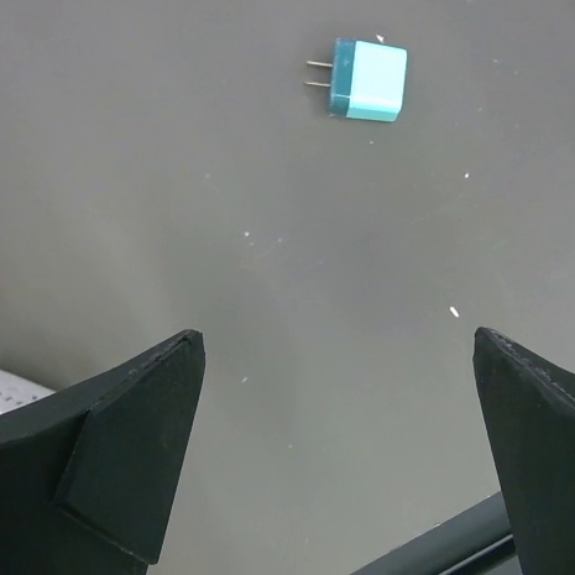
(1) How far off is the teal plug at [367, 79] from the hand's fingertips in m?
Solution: 0.198
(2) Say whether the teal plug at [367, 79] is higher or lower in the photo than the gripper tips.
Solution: higher
